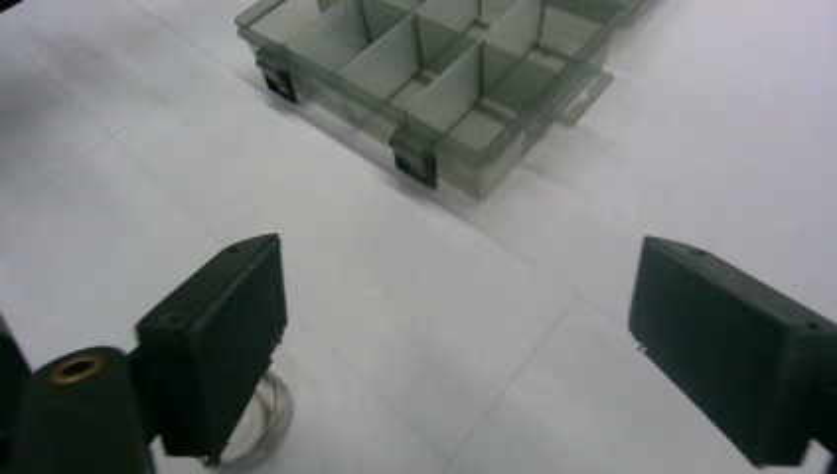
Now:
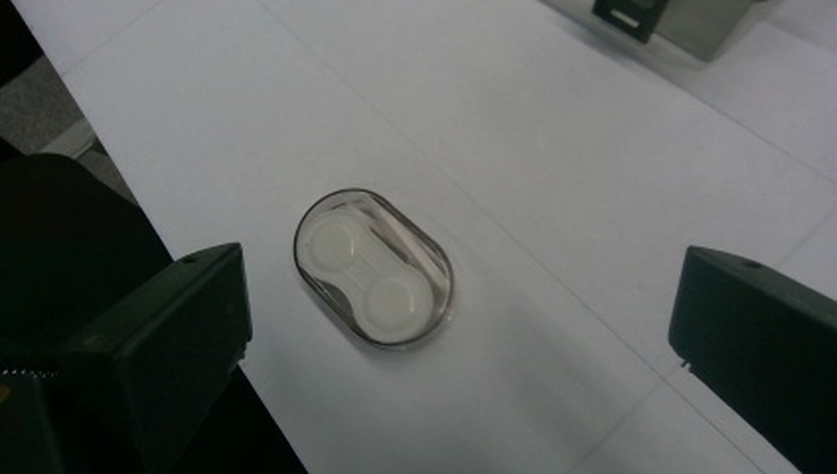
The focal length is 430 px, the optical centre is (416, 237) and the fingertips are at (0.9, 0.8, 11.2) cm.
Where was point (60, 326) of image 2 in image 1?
out of view
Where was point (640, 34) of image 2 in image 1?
[428, 181]
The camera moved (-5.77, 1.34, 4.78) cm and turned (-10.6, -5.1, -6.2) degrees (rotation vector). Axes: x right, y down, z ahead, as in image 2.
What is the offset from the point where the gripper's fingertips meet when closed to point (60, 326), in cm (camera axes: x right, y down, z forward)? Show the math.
Same point in image 1: out of view, so can't triangulate
Estimated depth ≈ 17.5 cm
Right of the camera ≈ -14.7 cm
Down from the camera ≈ 3.7 cm
Offset = (right, down, depth) − fingertips = (-14.7, 3.7, 17.5) − (0.9, 0.8, 11.2) = (-15.6, 2.9, 6.3) cm
Between the fingers? no
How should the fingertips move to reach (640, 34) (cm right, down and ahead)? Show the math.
Same point in image 1: (428, 181)
Lens distortion: small
With the camera's turn undone = (428, 181) rotated by (10.6, 5.1, 6.2) degrees = (479, 100)
Shift in x = 479 − 640 = -161 px
Pixels from centre = 479 − 416 = 63 px
Depth = (focal length × move right − pixels from centre × move ahead) ÷ shift = (430 × (-5.77) − 63 × 4.78) ÷ (-161) = (-2481.1 − 301.14) ÷ (-161) = -2782.24 ÷ (-161) = 17.3 cm
Right of the camera ≈ 9.1 cm
Down from the camera ≈ -8.3 cm
Offset = (right, down, depth) − fingertips = (9.1, -8.3, 17.3) − (0.9, 0.8, 11.2) = (8.2, -9.1, 6.1) cm
Between the fingers? no
